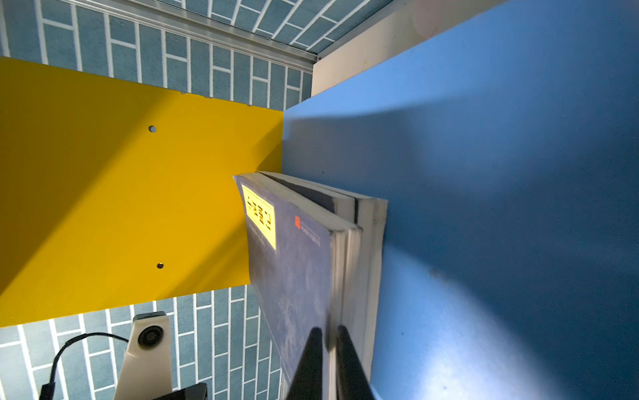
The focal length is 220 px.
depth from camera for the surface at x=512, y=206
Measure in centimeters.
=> 7.4
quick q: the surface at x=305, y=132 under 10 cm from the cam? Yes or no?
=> no
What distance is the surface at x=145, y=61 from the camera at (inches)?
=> 16.8
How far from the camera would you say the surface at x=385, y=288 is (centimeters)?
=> 12.7
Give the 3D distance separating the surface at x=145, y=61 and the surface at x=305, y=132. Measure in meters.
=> 0.429
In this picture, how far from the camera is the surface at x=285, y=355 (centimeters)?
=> 15.6
